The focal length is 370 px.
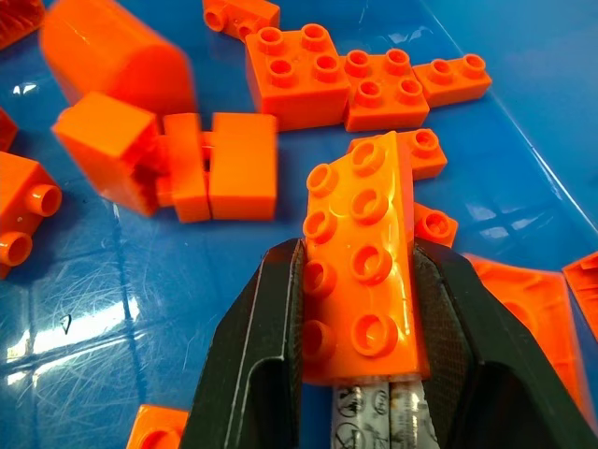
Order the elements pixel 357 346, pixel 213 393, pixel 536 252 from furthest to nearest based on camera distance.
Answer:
pixel 536 252 > pixel 357 346 > pixel 213 393

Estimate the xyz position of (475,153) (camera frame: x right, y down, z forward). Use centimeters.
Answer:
(7.1, -2.8, 14.5)

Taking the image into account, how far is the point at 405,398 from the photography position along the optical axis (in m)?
0.083

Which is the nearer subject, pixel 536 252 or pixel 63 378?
pixel 63 378

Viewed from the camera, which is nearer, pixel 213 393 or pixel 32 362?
pixel 213 393

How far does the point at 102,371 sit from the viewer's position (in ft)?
0.313

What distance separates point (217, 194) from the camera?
10.8 centimetres

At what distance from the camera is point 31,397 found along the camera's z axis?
9.1cm

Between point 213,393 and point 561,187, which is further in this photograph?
point 561,187

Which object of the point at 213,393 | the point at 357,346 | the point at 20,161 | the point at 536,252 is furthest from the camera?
the point at 536,252

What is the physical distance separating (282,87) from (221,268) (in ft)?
0.215

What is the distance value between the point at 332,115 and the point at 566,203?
0.096 meters

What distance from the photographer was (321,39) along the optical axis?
0.133 meters

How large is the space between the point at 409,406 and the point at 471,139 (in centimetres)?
11.0

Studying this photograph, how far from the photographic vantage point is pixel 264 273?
80mm

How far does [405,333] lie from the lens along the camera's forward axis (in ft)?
0.253

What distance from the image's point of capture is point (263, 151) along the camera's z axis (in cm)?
11.6

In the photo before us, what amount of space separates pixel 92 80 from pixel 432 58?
5.62 inches

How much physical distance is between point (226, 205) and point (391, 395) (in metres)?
0.069

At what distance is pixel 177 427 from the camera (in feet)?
0.281

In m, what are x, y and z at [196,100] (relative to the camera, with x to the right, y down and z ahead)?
(-0.038, -0.048, 0.143)

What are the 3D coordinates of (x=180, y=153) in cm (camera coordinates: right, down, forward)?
(-3.4, -2.1, 11.1)

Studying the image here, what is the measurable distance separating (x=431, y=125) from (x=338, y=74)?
47mm
